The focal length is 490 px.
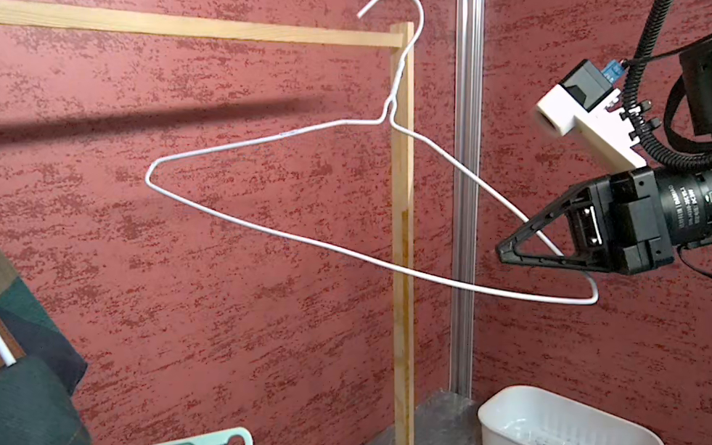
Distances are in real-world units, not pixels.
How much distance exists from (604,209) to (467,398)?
2.287ft

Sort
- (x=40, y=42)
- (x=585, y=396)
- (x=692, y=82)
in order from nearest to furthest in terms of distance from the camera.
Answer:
(x=692, y=82) < (x=40, y=42) < (x=585, y=396)

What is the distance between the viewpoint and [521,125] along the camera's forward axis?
89.7cm

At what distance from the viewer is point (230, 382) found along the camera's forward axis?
0.61 m

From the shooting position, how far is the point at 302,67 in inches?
25.61

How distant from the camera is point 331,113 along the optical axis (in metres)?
0.70

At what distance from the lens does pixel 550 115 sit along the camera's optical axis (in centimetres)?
39.1

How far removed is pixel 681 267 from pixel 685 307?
0.06 metres

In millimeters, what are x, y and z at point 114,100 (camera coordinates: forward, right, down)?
(475, -241, -111)

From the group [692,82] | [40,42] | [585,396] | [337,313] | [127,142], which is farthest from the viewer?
[585,396]

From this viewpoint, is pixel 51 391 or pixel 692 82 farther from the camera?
pixel 692 82

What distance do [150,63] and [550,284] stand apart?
28.54 inches

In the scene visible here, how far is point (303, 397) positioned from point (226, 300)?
0.703ft

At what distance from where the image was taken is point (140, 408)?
521 millimetres

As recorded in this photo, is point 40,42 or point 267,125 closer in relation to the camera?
point 40,42

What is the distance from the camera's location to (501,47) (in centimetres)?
90.0

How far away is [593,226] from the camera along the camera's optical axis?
387mm

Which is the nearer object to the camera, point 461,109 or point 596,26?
point 596,26

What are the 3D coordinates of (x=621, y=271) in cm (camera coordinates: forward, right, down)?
(36.9, 18.7, 3.6)

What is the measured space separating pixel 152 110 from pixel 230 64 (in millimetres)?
111

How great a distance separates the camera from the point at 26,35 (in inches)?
16.37

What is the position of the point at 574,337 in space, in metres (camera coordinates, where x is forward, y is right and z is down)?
(0.881, 0.375, 0.192)

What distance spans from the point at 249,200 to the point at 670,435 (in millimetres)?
743
